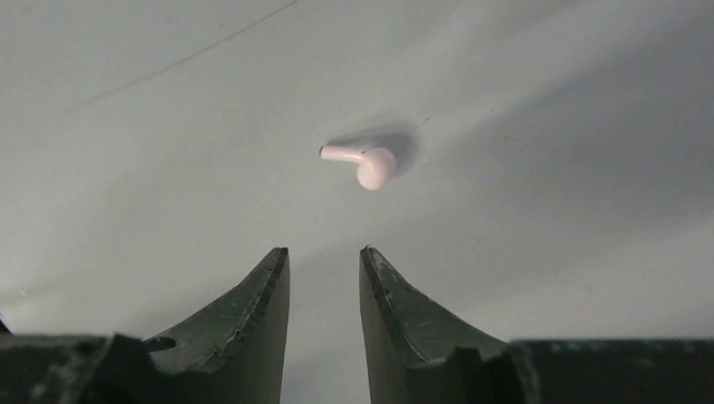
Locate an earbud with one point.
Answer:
(365,161)

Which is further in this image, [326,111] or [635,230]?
[635,230]

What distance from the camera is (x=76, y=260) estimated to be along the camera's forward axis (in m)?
0.214

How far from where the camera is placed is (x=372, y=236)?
0.216 meters

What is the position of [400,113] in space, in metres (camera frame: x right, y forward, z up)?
(0.018, 0.196, 0.037)

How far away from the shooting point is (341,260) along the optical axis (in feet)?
0.721

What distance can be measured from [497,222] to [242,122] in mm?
123

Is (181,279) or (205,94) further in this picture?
(181,279)

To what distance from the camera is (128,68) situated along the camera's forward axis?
7.24 inches

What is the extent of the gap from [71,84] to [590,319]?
26.5cm

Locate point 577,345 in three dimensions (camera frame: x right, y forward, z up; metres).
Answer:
(0.017, 0.036, -0.011)

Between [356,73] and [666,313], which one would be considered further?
[666,313]

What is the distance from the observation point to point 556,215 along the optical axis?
0.216 meters

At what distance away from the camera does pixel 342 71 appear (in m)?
0.189

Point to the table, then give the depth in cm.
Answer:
(103, 180), 20.0 cm

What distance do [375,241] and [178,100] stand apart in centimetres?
10.8

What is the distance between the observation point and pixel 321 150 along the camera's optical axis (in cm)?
19.6

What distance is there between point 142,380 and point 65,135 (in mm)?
195

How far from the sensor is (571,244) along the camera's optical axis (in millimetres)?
222
